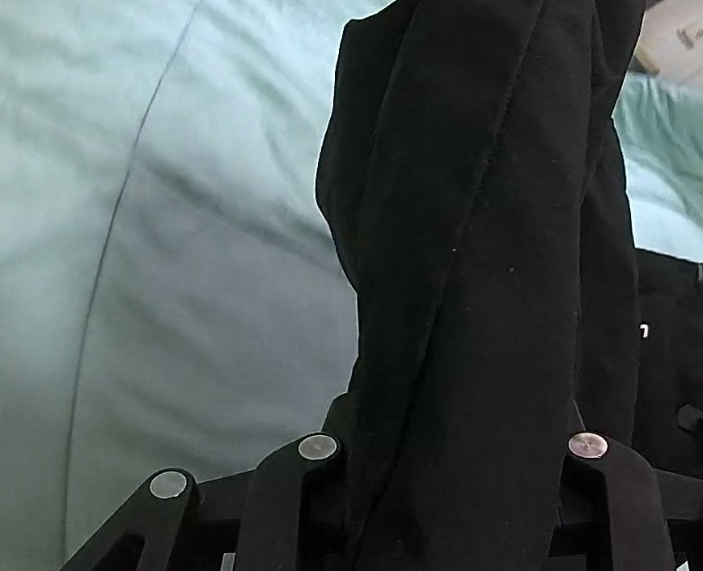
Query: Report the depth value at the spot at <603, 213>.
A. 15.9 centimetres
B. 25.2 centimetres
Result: A. 15.9 centimetres
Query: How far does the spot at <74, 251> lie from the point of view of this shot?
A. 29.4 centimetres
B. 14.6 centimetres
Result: A. 29.4 centimetres
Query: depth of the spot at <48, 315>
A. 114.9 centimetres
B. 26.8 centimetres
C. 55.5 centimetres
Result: B. 26.8 centimetres
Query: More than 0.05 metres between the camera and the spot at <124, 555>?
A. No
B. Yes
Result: B. Yes
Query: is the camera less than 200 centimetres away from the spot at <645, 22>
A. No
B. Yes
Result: B. Yes
